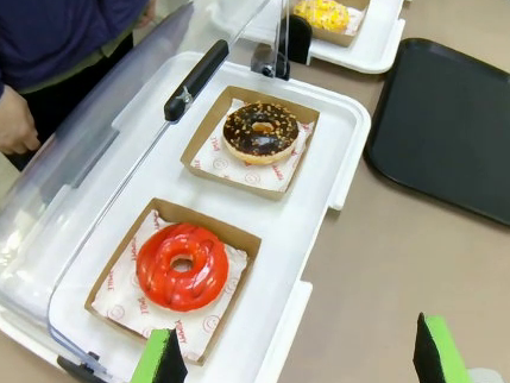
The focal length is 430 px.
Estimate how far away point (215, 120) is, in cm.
54.5
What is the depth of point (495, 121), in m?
0.61
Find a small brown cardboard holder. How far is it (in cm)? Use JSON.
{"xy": [171, 213], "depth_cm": 45.5}
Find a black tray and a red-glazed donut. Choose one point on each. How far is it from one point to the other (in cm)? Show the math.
Black tray: at (453, 131), depth ≈ 58.9 cm
Red-glazed donut: at (176, 290), depth ≈ 39.5 cm
Difference across the image ≈ 40.7 cm
Depth difference = 58.9 - 39.5 = 19.4 cm
Total distance = sqrt(difference across the image^2 + depth difference^2) = sqrt(40.7^2 + 19.4^2) = 45.1 cm
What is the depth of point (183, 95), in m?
0.30
